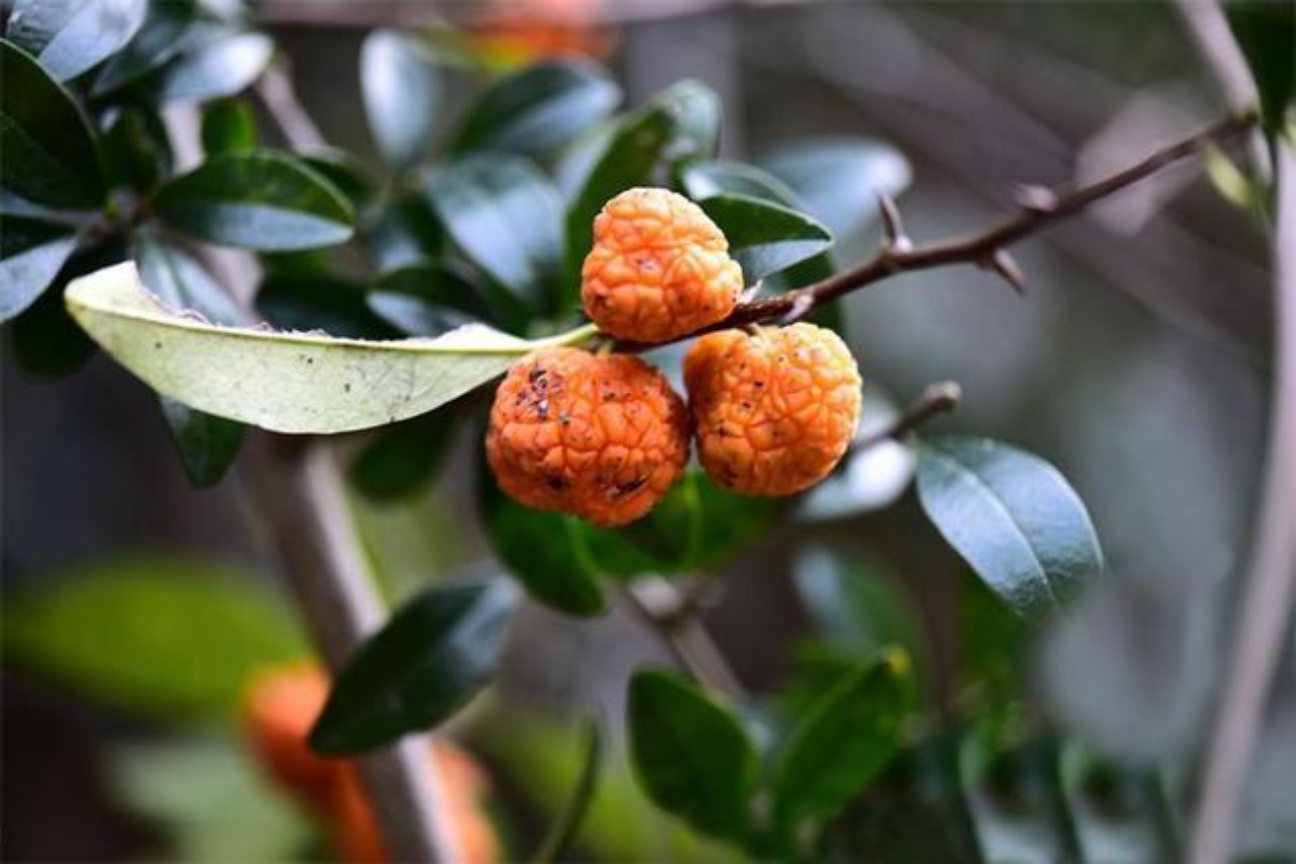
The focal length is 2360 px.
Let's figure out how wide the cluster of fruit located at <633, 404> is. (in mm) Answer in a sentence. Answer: It measures about 43 mm.
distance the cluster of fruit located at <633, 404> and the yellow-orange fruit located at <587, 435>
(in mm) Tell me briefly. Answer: About 8 mm.
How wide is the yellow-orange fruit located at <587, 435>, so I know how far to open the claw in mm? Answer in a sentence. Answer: I'd put it at 24 mm.
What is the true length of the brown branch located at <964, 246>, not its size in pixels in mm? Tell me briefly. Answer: 88 mm or so.
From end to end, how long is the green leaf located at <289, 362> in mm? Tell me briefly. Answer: Roughly 62 mm.
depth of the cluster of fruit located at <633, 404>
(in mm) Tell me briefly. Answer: Estimated at 287 mm.
